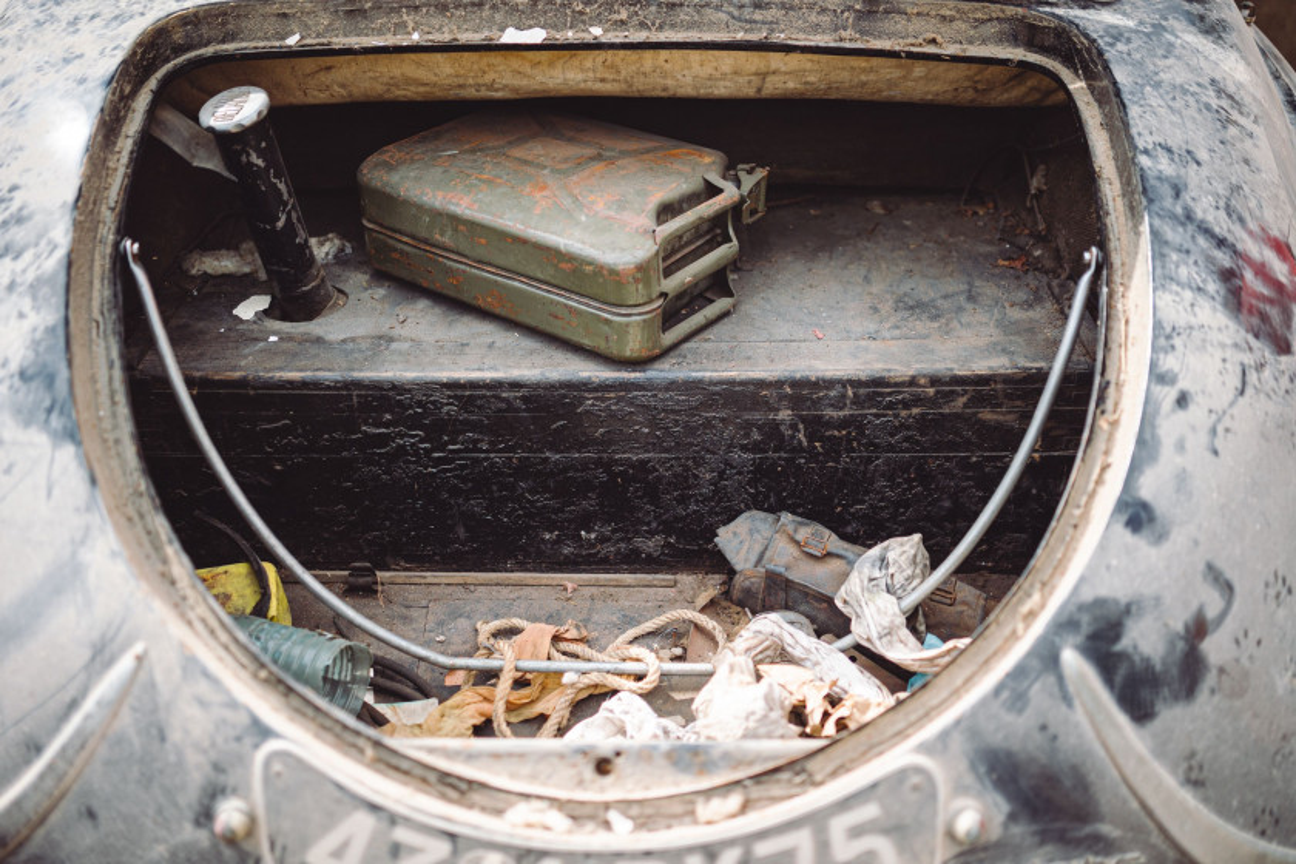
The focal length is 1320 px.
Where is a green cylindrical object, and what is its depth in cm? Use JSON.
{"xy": [313, 659], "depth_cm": 121.9}
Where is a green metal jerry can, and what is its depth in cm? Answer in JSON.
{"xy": [560, 226], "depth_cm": 130.8}
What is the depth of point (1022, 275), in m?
1.468
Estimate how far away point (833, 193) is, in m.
1.643
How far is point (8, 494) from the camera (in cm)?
99.8
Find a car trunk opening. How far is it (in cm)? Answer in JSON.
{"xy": [656, 443], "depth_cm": 139.1}
